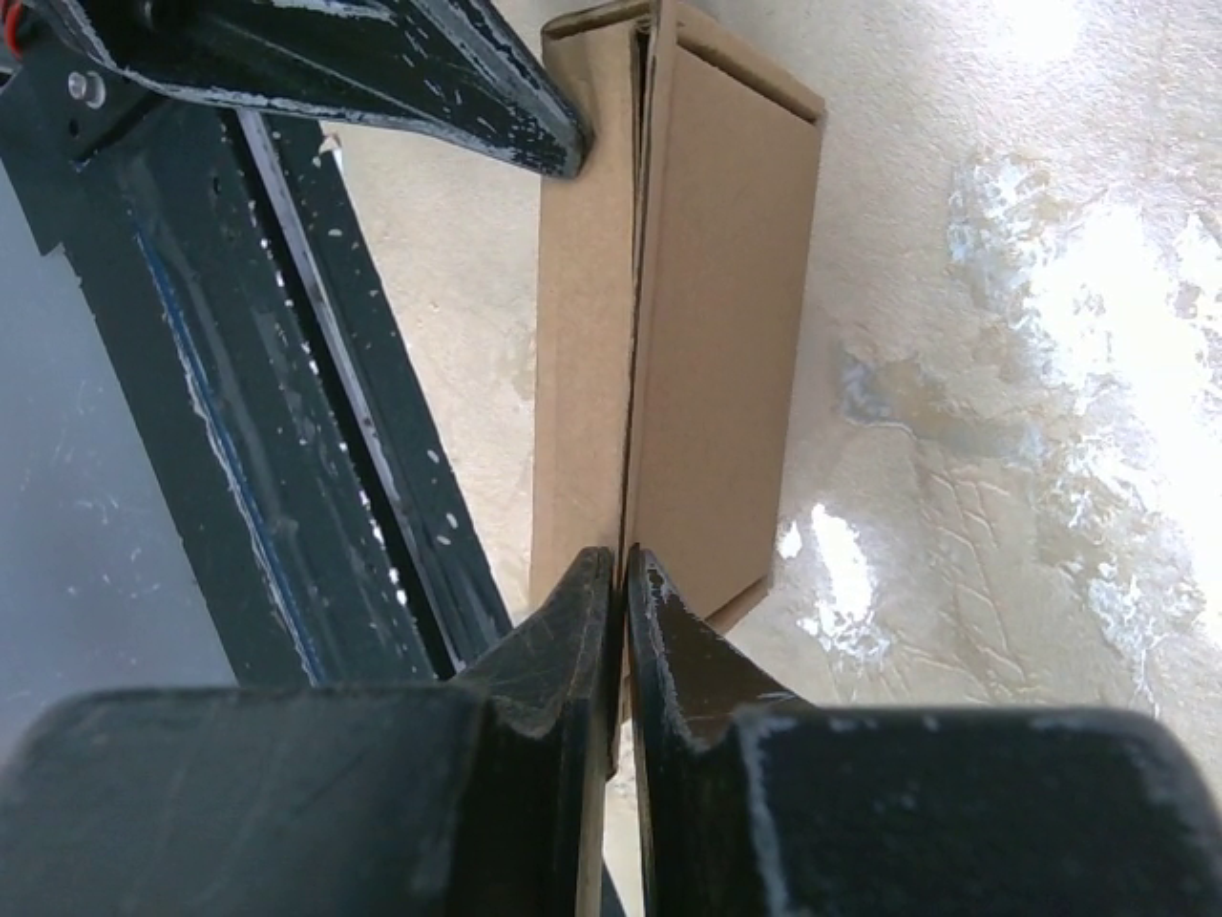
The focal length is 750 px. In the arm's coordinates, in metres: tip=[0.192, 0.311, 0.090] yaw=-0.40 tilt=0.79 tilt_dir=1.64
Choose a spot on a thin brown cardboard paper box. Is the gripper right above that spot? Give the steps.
Thin brown cardboard paper box: at (673, 249)
Spot straight below the gripper: (733, 483)
Offset right in the image ≈ 0.010 m, ignoring height (the point only appears left of the landing spot because of the viewpoint)
Offset up in the image ≈ 0.059 m
Image right, in the arm's axes = (cos(yaw), sin(yaw)) = (cos(-0.40), sin(-0.40)) = (0.921, -0.389)
Image up, in the arm's axes = (-sin(yaw), cos(yaw)) = (0.389, 0.921)
Move = offset right * image right + offset up * image up = 0.010 * (0.921, -0.389) + 0.059 * (0.389, 0.921) = (0.032, 0.050) m
New position = tip + move = (0.192, 0.311) + (0.032, 0.050) = (0.224, 0.361) m
Length of the move = sqrt(0.032^2 + 0.050^2) = 0.059 m
Lined up (within 0.02 m)? 0.059 >= 0.02, so no
